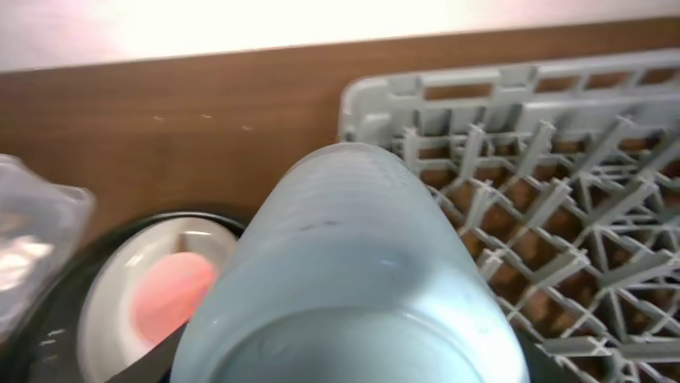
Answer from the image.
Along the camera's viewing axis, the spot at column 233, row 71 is 50.8 cm out.
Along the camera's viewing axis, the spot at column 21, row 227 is 41.9 cm out.
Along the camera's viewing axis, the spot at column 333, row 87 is 45.7 cm out.
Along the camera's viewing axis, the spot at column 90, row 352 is 33.9 cm out.
